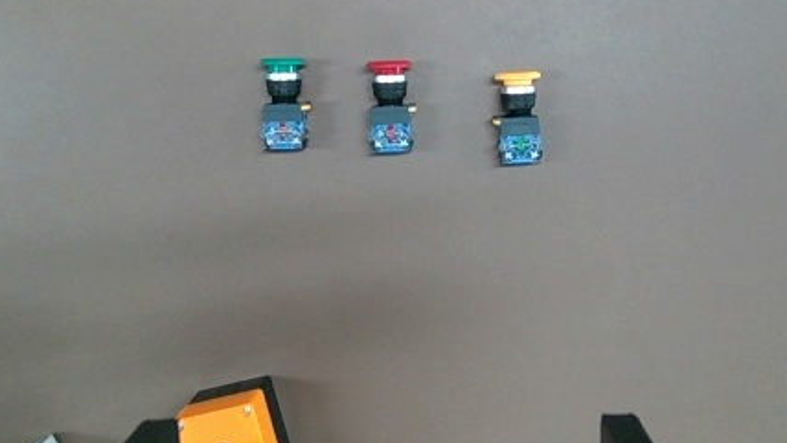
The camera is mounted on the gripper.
Image vertical correction to aim the fingers at the yellow button located at 515,120	up
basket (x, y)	no basket in this image
